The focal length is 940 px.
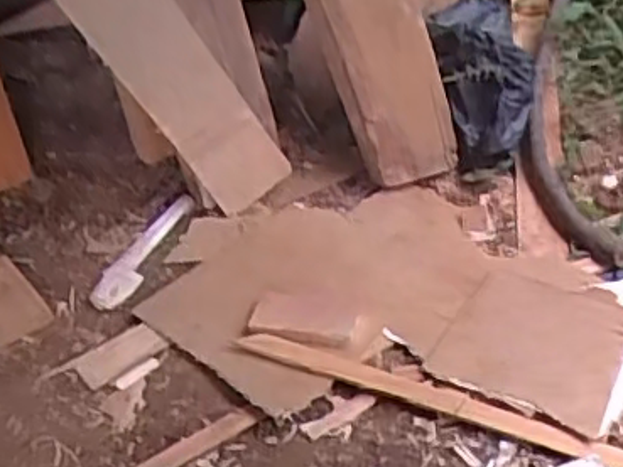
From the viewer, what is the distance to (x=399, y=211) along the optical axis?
1.10 meters

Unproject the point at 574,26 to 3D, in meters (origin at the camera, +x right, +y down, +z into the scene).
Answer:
(0.347, -0.273, 1.233)

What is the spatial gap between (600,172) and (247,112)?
0.42m

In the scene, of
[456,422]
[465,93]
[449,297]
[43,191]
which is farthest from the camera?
[43,191]

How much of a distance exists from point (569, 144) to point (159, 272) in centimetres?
51.6

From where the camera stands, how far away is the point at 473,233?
3.513 ft

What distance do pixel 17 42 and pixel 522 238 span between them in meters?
0.90

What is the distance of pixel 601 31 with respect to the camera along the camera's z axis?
1226 mm

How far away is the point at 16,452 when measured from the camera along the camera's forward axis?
0.94 meters

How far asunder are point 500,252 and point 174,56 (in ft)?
1.38

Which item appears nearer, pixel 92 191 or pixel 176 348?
pixel 176 348

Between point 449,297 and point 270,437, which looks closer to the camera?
point 270,437

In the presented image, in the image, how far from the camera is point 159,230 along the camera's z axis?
3.815ft

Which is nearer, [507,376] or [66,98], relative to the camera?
[507,376]

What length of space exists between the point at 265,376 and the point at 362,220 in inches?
9.89

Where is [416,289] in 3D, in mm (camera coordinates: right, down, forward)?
(113, 60, 1006)

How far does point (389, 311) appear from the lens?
3.270 feet

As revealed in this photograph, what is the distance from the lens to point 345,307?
99.1 centimetres

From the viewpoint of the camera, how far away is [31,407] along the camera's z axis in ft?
3.23

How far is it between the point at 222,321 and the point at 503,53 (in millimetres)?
480

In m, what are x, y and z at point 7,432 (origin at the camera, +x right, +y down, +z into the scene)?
(-0.298, 0.199, 0.964)

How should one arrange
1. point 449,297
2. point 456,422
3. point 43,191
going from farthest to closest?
point 43,191
point 449,297
point 456,422

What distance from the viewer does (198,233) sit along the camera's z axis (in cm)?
113.4
